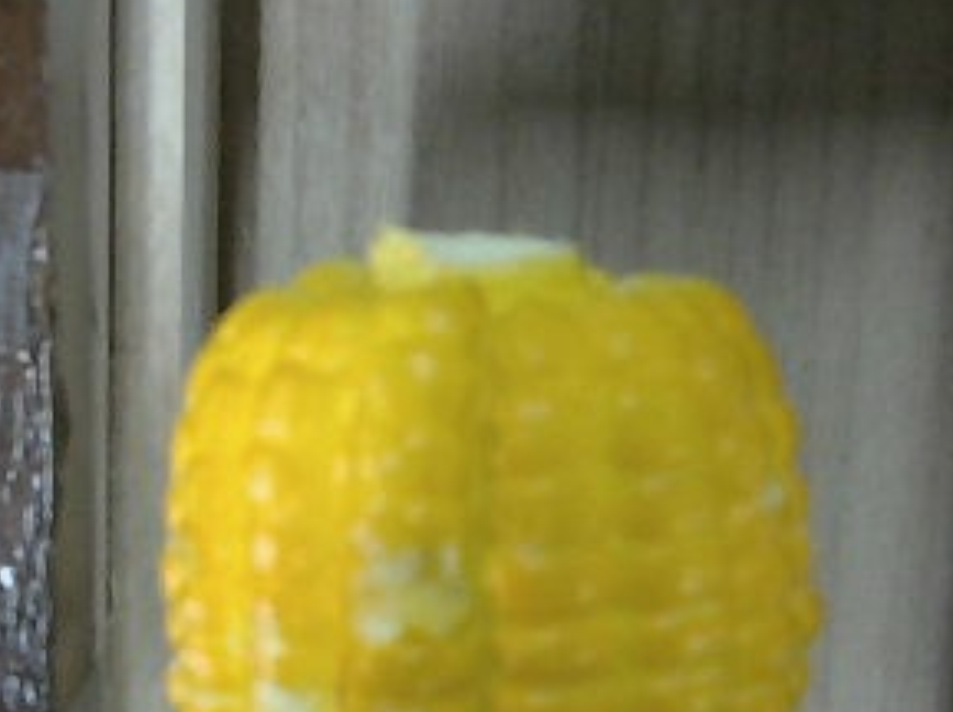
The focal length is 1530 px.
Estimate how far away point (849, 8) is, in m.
0.227
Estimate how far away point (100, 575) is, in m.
0.190
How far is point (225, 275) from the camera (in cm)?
23.4
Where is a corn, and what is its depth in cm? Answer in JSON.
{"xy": [489, 601], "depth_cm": 10.4}
